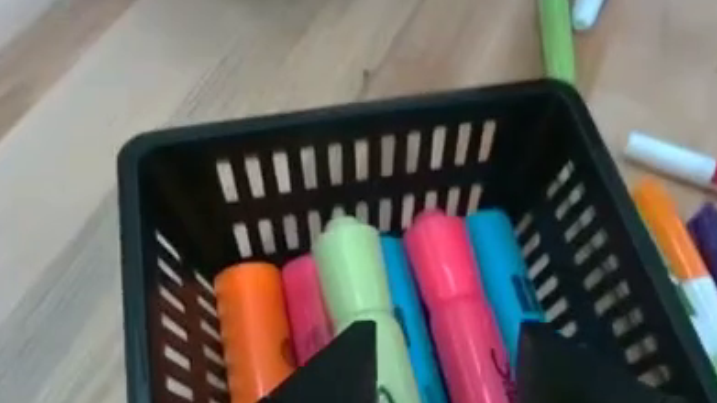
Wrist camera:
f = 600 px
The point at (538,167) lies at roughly 16 centimetres from the camera.
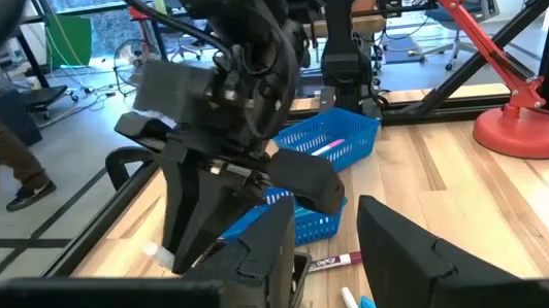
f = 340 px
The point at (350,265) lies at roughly 37 centimetres from the camera.
